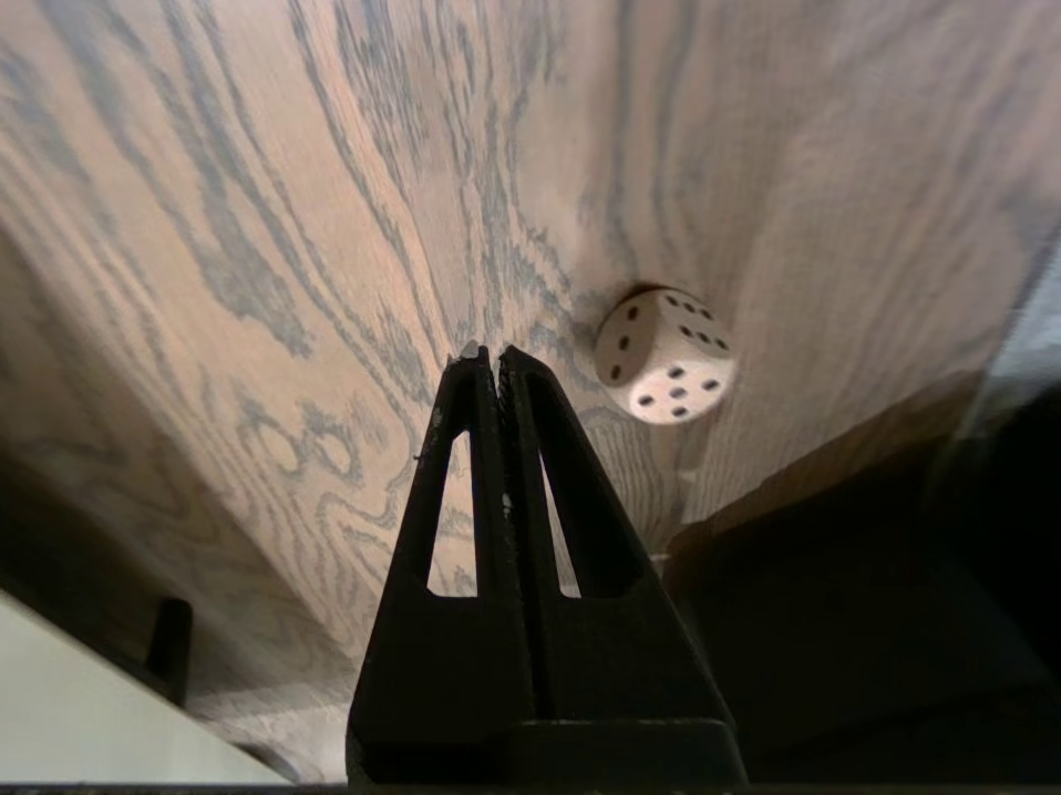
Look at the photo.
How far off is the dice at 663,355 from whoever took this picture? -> 32 centimeters
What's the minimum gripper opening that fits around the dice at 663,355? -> 6 centimeters
